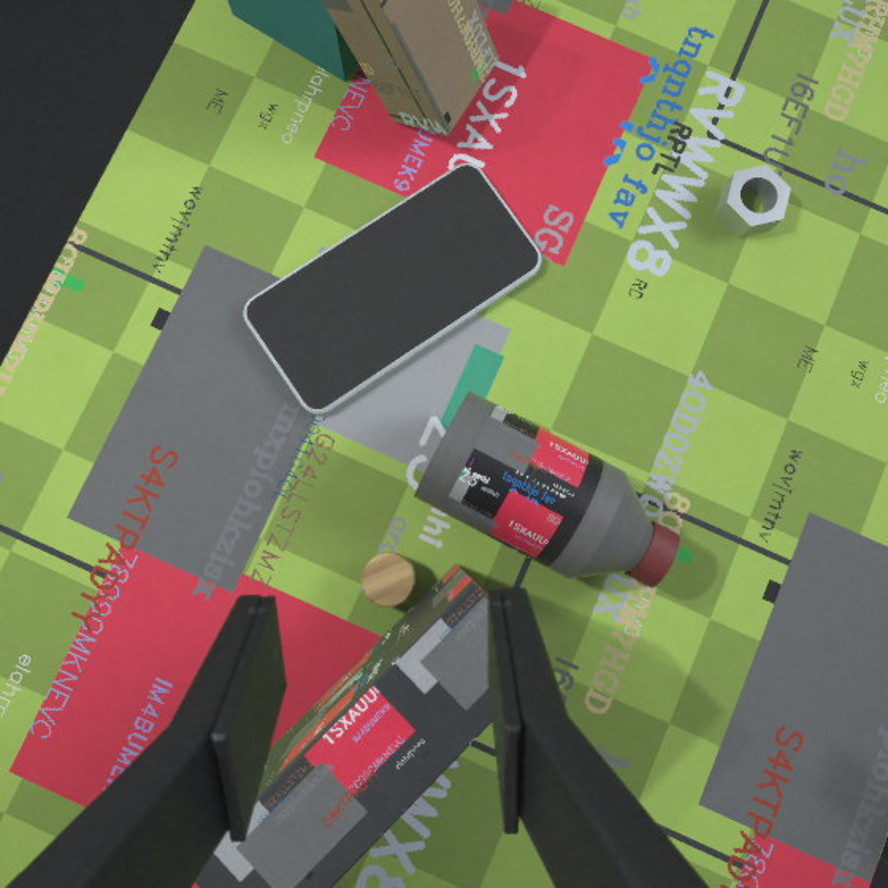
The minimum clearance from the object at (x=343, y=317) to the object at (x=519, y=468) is 0.040 m.
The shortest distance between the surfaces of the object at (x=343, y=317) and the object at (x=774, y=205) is 0.104 m.
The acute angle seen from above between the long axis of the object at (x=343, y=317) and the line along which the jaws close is 33°.
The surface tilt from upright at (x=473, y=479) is 68°.
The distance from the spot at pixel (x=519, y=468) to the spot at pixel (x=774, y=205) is 0.214 m.
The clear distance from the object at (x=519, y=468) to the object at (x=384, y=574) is 0.030 m.
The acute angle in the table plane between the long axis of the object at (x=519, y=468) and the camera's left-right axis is 28°.
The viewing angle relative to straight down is 7°.
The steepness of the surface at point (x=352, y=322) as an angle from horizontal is 0°.
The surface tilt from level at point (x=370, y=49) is 90°.
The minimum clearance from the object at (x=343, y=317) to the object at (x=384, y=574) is 0.081 m.
